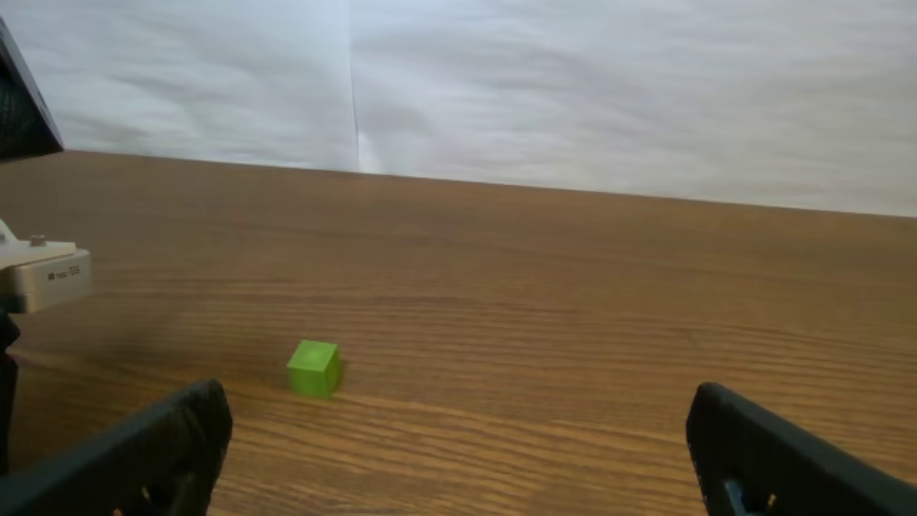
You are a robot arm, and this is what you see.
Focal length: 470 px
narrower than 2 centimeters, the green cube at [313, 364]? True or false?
False.
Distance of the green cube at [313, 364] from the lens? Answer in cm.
30.6 centimeters.
